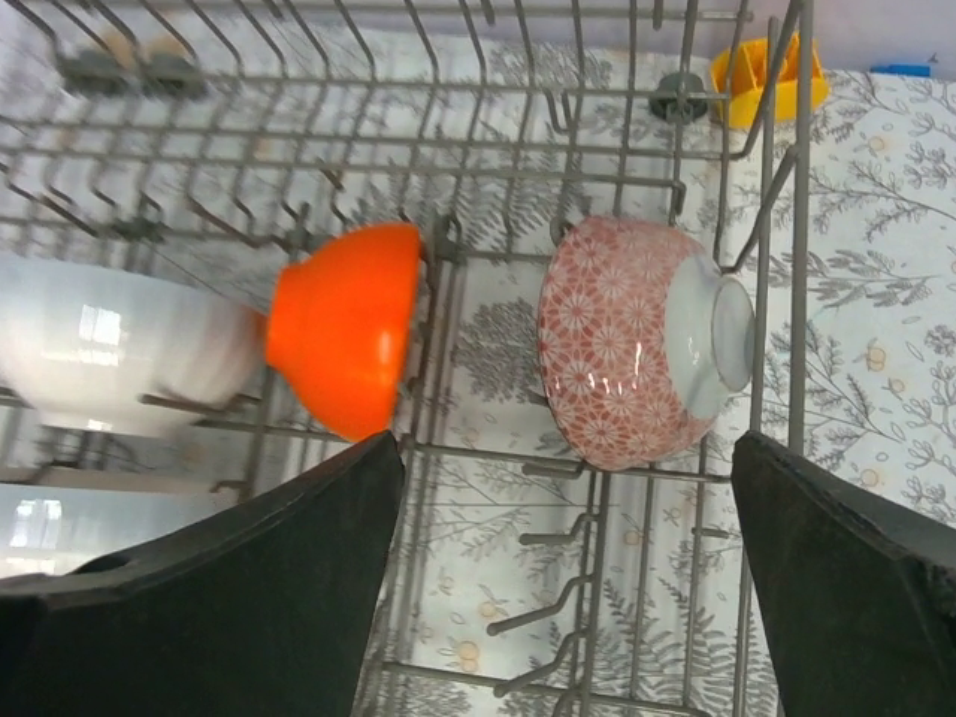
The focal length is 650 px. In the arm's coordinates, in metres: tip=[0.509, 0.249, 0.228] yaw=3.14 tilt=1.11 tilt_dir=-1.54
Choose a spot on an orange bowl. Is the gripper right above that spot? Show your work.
Orange bowl: pixel (344, 302)
Where the gripper would land: (599, 487)
Gap right in the image: about -0.103 m
Gap up in the image: about 0.073 m
Image right, in the arm's axes = (cos(yaw), sin(yaw)) = (cos(3.14), sin(3.14)) = (-1.000, 0.002)
Image up, in the arm's axes = (-sin(yaw), cos(yaw)) = (-0.002, -1.000)
Move = gap right * image right + gap up * image up = -0.103 * (-1.000, 0.002) + 0.073 * (-0.002, -1.000) = (0.103, -0.073) m
Goal = tip + move = (0.509, 0.249) + (0.103, -0.073) = (0.612, 0.176) m
Distance to move = sqrt(0.103^2 + (-0.073)^2) = 0.126 m
Lined up (within 0.02 m)? 0.126 >= 0.02, so no
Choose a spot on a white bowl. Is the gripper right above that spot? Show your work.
White bowl: pixel (97, 335)
Where the gripper would land: (599, 487)
Gap right in the image: about -0.195 m
Gap up in the image: about 0.056 m
Image right, in the arm's axes = (cos(yaw), sin(yaw)) = (cos(3.14), sin(3.14)) = (-1.000, 0.002)
Image up, in the arm's axes = (-sin(yaw), cos(yaw)) = (-0.002, -1.000)
Move = gap right * image right + gap up * image up = -0.195 * (-1.000, 0.002) + 0.056 * (-0.002, -1.000) = (0.195, -0.056) m
Goal = tip + move = (0.509, 0.249) + (0.195, -0.056) = (0.704, 0.193) m
Distance to move = sqrt(0.195^2 + (-0.056)^2) = 0.203 m
Lined up (within 0.02 m)? 0.203 >= 0.02, so no
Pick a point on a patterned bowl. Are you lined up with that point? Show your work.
Patterned bowl: pixel (647, 320)
Where the gripper would land: (599, 487)
Gap right in the image: about 0.024 m
Gap up in the image: about 0.056 m
Image right, in the arm's axes = (cos(yaw), sin(yaw)) = (cos(3.14), sin(3.14)) = (-1.000, 0.002)
Image up, in the arm's axes = (-sin(yaw), cos(yaw)) = (-0.002, -1.000)
Move = gap right * image right + gap up * image up = 0.024 * (-1.000, 0.002) + 0.056 * (-0.002, -1.000) = (-0.024, -0.056) m
Goal = tip + move = (0.509, 0.249) + (-0.024, -0.056) = (0.485, 0.193) m
Distance to move = sqrt((-0.024)^2 + (-0.056)^2) = 0.061 m
Lined up (within 0.02 m)? 0.061 >= 0.02, so no
